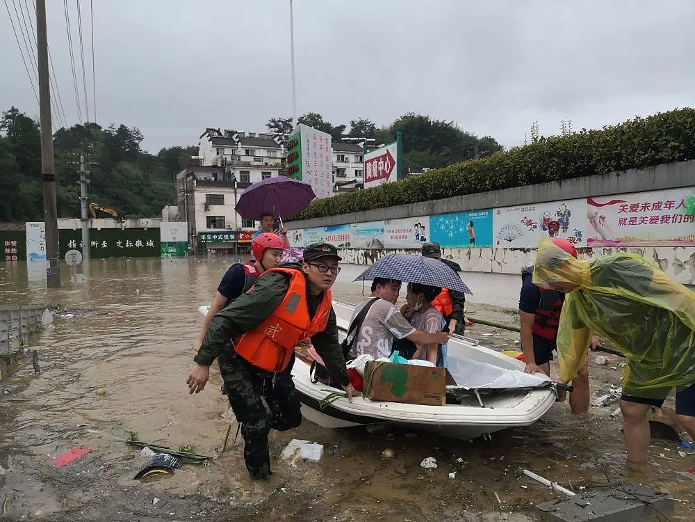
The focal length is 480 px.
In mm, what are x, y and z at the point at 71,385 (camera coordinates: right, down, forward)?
(-3050, 1373, 5348)

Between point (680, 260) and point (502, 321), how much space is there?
2810 millimetres

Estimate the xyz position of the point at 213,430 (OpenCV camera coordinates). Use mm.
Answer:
(-1127, 1419, 4051)

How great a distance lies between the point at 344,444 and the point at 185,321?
6747 mm

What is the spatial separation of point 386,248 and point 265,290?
11249 mm

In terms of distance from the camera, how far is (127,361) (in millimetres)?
6418

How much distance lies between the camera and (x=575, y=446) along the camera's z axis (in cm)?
350

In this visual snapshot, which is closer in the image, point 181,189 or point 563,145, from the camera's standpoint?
point 563,145

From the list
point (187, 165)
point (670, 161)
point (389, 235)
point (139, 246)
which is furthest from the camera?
point (187, 165)

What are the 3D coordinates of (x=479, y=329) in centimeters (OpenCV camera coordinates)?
(224, 116, 816)

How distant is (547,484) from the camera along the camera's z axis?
2.97m

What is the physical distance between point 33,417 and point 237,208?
3342 mm

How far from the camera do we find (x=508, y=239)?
9.75 meters

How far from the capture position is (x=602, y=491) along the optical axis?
2.75 meters

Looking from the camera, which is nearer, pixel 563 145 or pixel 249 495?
pixel 249 495

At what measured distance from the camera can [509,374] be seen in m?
3.54

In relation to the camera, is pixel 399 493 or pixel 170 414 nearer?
pixel 399 493

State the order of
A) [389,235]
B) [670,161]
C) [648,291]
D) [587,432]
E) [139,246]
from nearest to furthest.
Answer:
[648,291]
[587,432]
[670,161]
[389,235]
[139,246]

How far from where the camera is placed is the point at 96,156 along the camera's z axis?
64.3 meters

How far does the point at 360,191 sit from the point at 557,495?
13.1 m

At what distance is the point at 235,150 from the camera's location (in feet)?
198

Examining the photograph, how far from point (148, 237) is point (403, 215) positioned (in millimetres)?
37610

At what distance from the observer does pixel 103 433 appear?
3994mm
